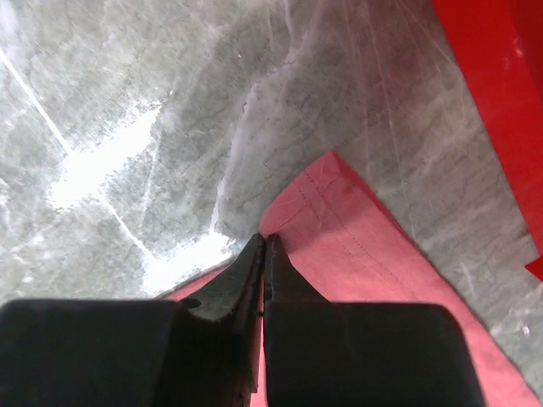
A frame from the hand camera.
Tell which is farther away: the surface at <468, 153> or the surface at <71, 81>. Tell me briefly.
Farther: the surface at <468, 153>
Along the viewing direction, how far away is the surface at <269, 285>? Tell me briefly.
Approximately 3.5 in.
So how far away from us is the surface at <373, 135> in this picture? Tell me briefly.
Somewhere near 5.4 in.
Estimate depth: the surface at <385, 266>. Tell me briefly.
About 6.5 in from the camera.
